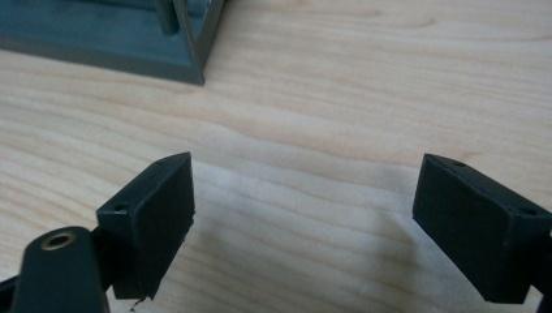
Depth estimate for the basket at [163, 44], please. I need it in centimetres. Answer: 14.3
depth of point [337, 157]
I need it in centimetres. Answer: 12.2
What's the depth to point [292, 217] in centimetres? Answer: 10.8
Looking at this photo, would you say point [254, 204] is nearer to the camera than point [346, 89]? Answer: Yes
